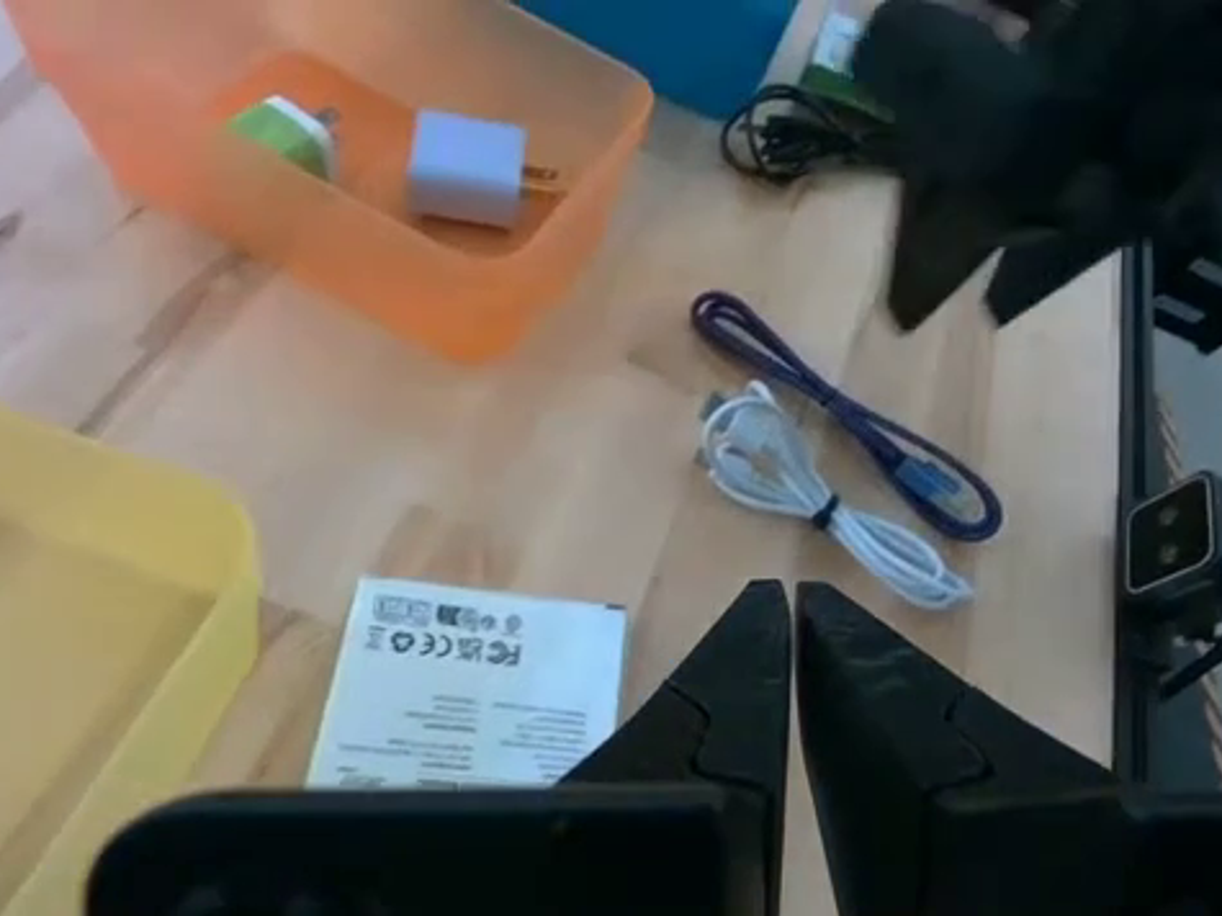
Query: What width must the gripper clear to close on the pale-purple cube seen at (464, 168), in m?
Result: approx. 0.042 m
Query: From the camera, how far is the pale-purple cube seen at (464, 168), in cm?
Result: approx. 32.6 cm
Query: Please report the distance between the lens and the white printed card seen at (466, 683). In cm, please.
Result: approx. 24.7 cm
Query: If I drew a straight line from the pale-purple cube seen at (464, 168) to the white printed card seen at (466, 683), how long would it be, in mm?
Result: approx. 200 mm
